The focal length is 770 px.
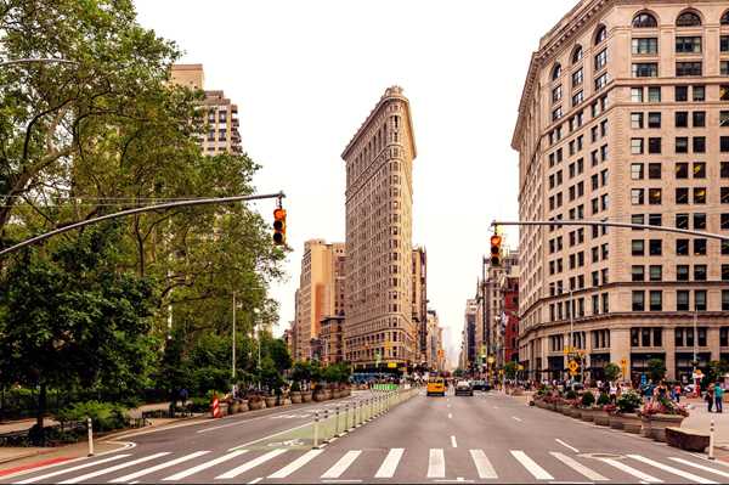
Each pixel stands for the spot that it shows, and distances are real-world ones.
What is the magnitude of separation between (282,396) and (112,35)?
4468 cm

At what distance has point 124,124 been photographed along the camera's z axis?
122 feet

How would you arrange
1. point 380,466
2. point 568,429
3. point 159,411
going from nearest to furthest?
point 380,466 → point 568,429 → point 159,411

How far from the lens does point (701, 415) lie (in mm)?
48188

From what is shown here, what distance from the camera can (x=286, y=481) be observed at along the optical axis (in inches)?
682

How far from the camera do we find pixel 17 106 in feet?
106

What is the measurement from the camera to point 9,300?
28.4 metres

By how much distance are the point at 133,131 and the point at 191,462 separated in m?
21.9

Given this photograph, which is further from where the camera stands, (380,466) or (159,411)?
(159,411)

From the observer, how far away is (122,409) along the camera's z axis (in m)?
36.1

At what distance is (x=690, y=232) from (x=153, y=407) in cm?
4630

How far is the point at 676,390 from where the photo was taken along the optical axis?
198 ft

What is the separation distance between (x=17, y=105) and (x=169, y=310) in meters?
28.2

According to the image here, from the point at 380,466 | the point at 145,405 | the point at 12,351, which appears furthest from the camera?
the point at 145,405

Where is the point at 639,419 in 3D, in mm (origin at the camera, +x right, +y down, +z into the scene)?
(12068, 7779, 33906)

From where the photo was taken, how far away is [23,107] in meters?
32.4

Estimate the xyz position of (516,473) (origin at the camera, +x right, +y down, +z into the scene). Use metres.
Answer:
(3.71, 5.61, 18.80)

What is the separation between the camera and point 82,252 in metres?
29.8

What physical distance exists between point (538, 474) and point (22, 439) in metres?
19.2

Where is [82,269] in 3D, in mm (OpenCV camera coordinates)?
(-10886, 1030, 29797)

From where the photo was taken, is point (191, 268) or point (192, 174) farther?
point (191, 268)

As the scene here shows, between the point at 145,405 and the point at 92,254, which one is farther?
the point at 145,405

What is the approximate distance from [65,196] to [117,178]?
5602 mm
